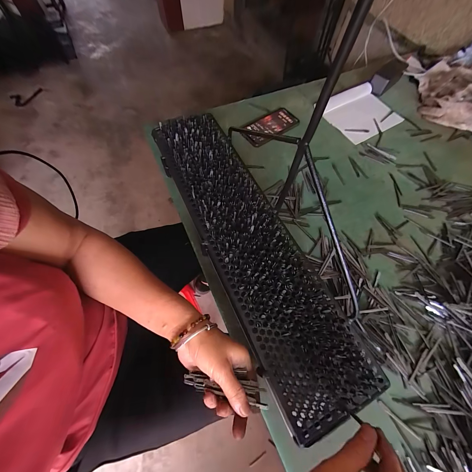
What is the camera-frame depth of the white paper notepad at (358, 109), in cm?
61.7
